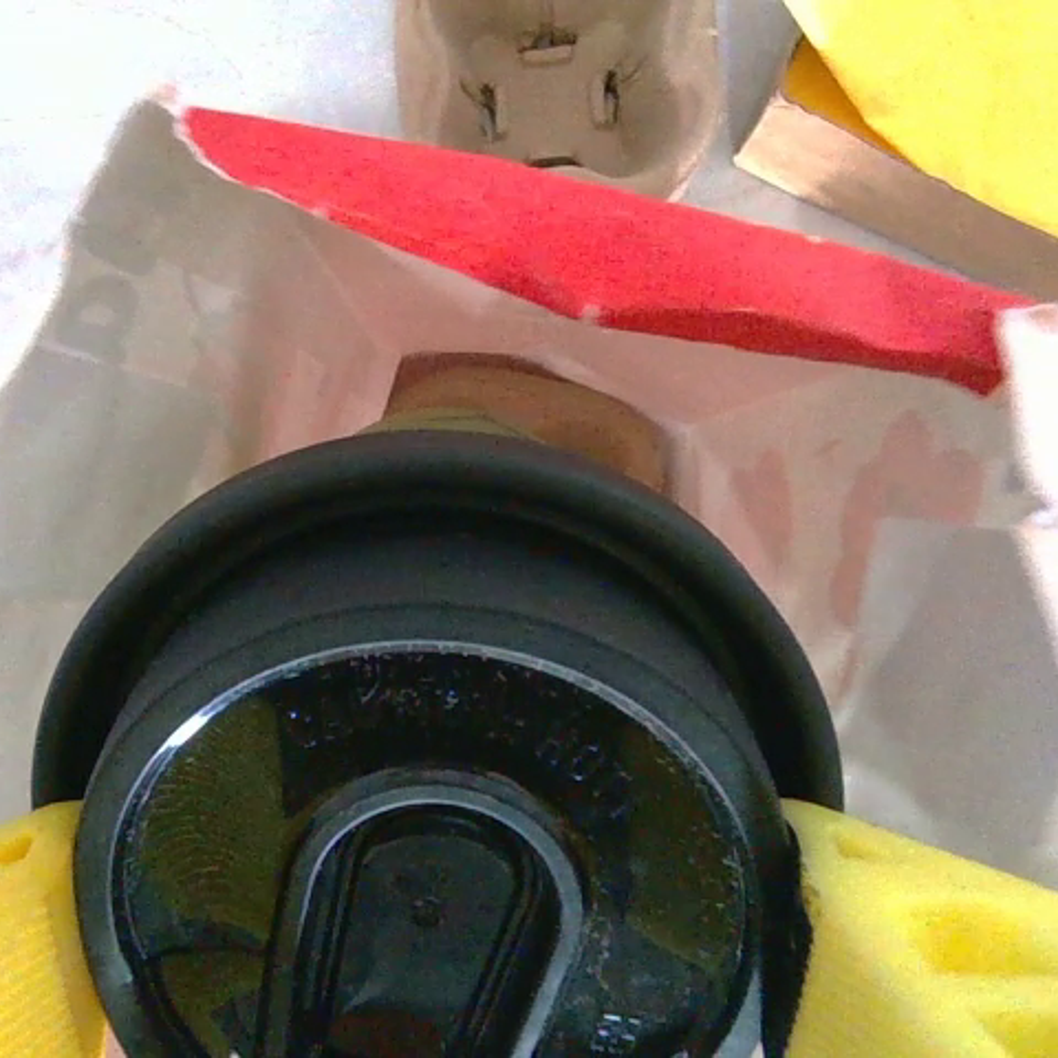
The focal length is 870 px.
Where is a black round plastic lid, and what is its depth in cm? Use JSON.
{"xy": [402, 847], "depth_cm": 8.1}
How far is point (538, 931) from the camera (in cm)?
8.2
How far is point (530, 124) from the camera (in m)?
0.328
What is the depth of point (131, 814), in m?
0.080
